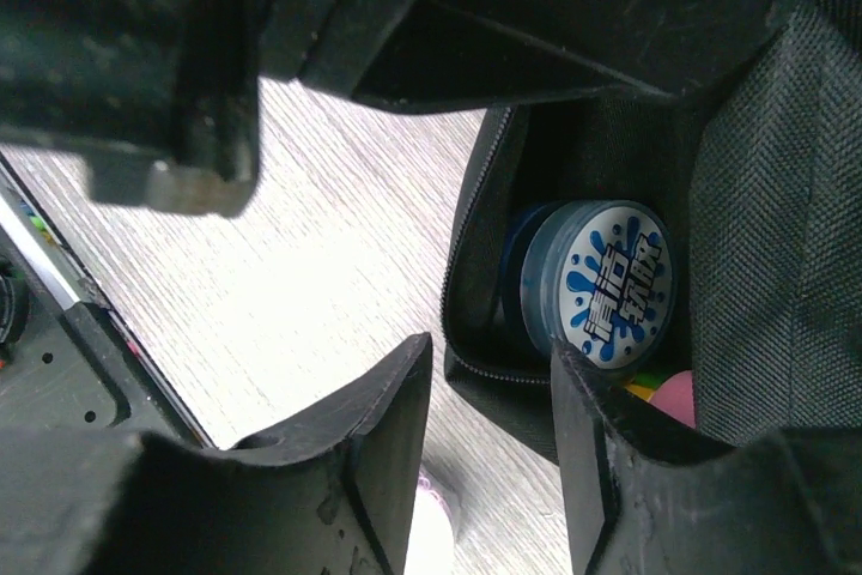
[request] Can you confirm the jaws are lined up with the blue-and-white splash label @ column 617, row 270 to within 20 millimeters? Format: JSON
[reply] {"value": false}
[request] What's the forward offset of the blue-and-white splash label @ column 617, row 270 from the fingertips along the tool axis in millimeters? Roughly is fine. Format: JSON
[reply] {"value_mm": 36}
